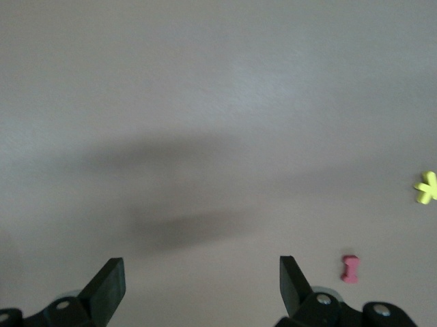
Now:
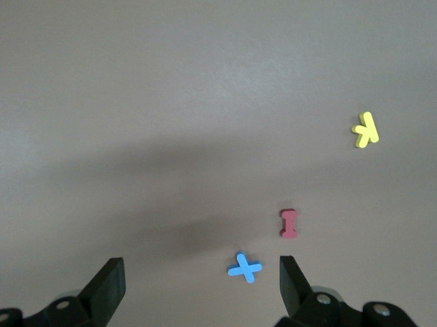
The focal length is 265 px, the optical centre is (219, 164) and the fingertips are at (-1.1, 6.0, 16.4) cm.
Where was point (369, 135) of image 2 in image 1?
[432, 193]
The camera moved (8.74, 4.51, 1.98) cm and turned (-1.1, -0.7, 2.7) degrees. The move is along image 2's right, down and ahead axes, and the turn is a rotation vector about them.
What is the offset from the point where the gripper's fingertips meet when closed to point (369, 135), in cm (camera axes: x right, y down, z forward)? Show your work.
Match in image 1: (432, 193)
Lens distortion: small
Corrected for the turn = (432, 193) rotated by (1.1, 0.7, -2.7) degrees = (438, 178)
Shift in x = 438 - 369 = 69 px
Pixels from centre = 438 - 219 = 219 px
Depth = (focal length × move right - pixels from centre × move ahead) / shift = (265 × 8.74 - 219 × 1.98) / 69 = (2316.1 - 433.62) / 69 = 1882.48 / 69 = 27.3 cm
Right of the camera = (x - centre x) × depth / focal length = (369 - 219) × 27.3 / 265 = 15.5 cm
Down from the camera = (y - centre y) × depth / focal length = (135 - 164) × 27.3 / 265 = -3.0 cm
From the fingertips = (right, down, depth) - fingertips = (15.5, -3.0, 27.3) - (-1.1, 6.0, 16.4) = (16.6, -9.0, 10.9) cm
Between the fingers? no
